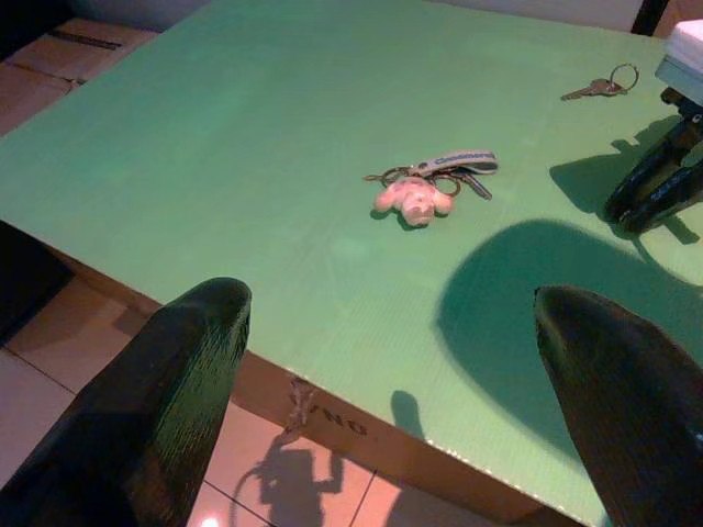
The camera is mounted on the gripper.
Prompt: depth check: the spot at pixel (x=380, y=410) beyond the spot at pixel (x=405, y=36)? Answer yes or no.
Response: no

